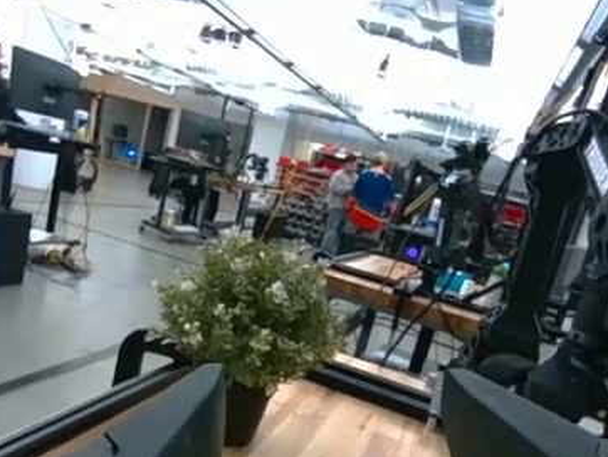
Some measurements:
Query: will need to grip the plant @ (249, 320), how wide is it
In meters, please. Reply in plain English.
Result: To fit around the plant @ (249, 320), the fingers should spread 0.142 m.
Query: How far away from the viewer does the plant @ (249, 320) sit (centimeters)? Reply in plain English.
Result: The plant @ (249, 320) sits 50.1 cm from the camera.
